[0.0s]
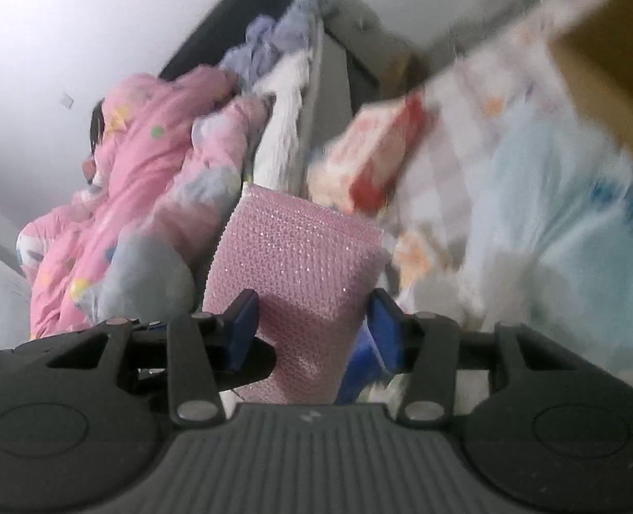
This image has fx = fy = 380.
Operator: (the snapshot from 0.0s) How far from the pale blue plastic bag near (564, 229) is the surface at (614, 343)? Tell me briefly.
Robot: Roughly 6.3 centimetres.
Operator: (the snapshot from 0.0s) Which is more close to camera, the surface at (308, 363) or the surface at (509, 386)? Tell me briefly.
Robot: The surface at (509, 386) is nearer the lens.
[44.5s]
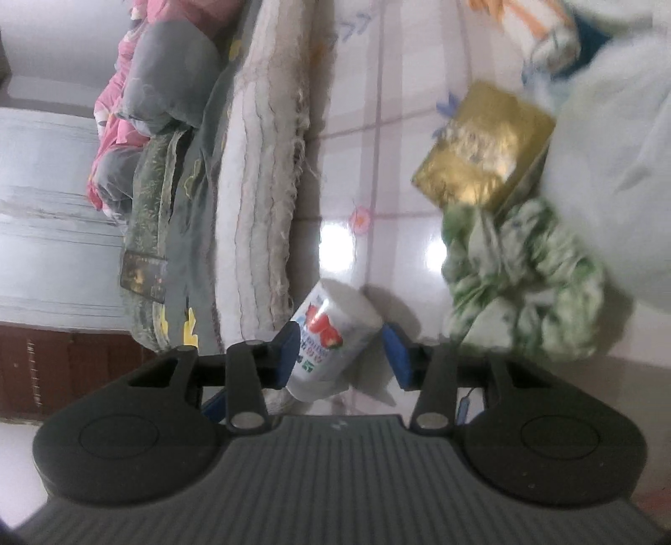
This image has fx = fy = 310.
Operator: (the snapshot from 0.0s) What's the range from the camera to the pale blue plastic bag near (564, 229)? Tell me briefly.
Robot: Approximately 15.6 centimetres.
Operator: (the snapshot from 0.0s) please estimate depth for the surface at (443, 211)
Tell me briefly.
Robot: About 38.6 centimetres from the camera.
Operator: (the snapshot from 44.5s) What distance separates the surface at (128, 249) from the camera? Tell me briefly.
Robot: It's roughly 54.8 centimetres from the lens.
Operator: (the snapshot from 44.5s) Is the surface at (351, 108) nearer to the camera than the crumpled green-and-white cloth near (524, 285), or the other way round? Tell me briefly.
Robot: It looks like the crumpled green-and-white cloth near (524, 285) is nearer.
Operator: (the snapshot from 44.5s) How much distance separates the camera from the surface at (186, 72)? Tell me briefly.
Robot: Estimated at 37.5 centimetres.
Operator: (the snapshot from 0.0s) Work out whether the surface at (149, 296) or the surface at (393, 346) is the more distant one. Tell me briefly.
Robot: The surface at (149, 296) sits farther back.
